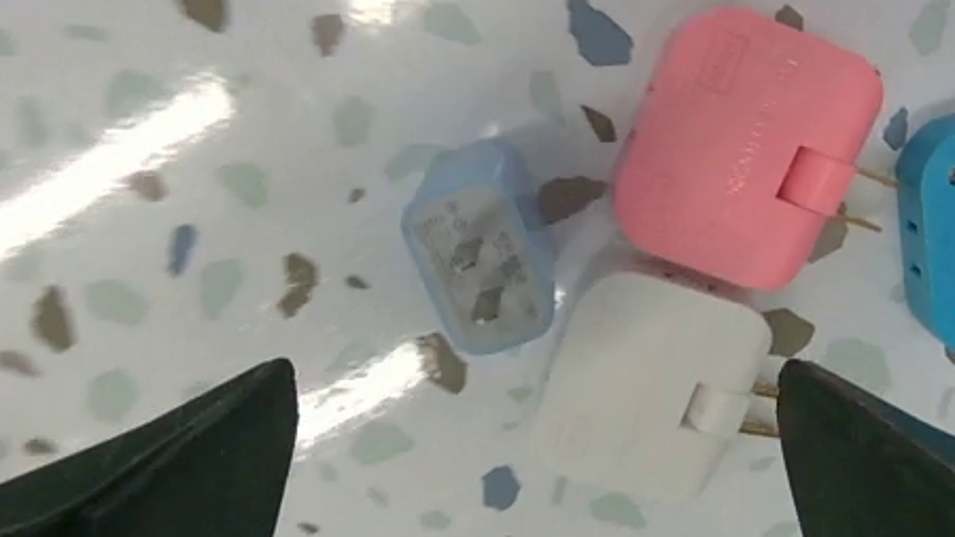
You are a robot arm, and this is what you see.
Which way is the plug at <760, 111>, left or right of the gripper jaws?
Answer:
Right, as far as I can tell.
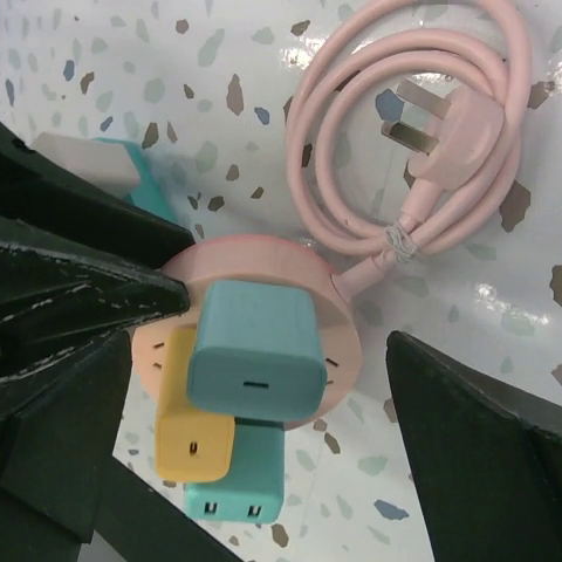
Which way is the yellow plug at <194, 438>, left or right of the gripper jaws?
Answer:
Left, as far as I can tell.
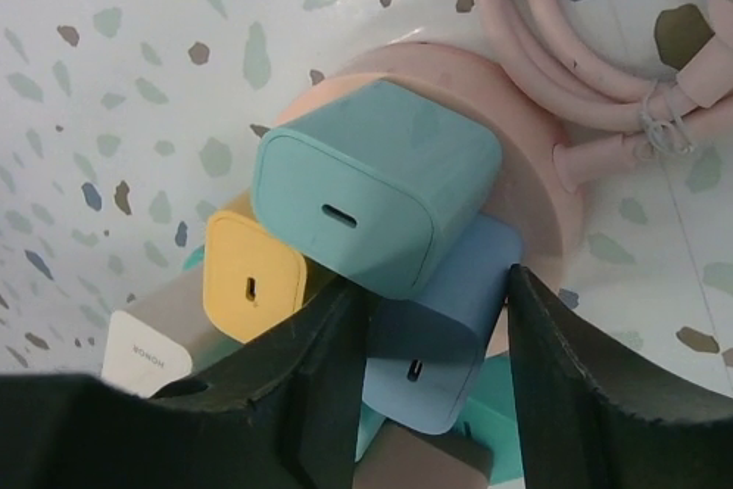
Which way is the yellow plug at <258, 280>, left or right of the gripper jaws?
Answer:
Left, as far as I can tell.
